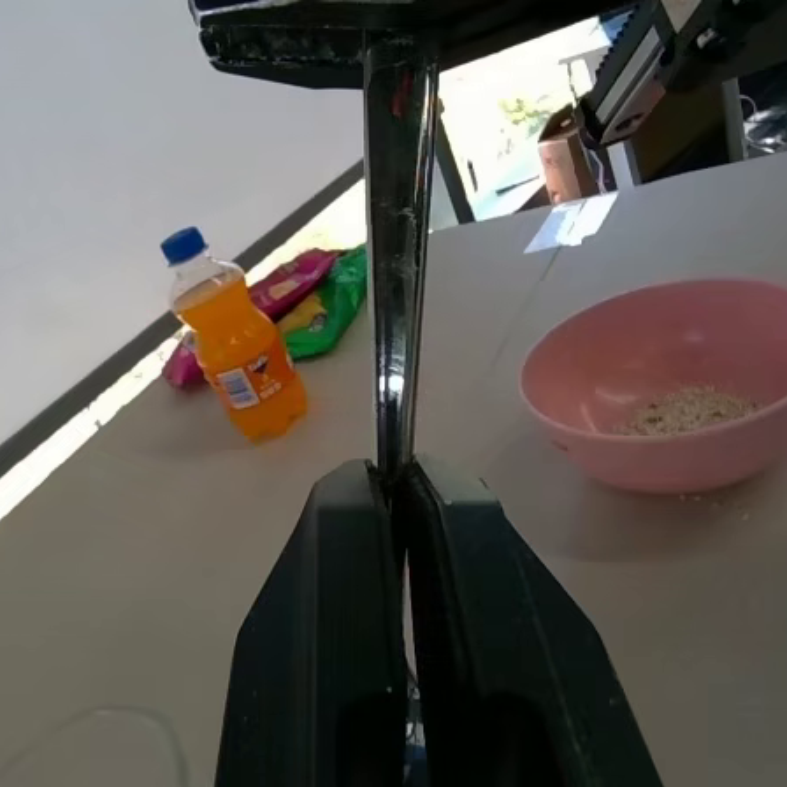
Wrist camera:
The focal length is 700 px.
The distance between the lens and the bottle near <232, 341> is 49.5 centimetres.
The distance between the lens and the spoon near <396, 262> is 9.1 centimetres.
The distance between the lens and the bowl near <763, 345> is 32.2 centimetres.
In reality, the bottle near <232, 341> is 5.8 centimetres wide.
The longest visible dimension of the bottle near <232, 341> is 16.4 centimetres.
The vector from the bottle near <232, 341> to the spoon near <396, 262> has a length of 41.1 centimetres.
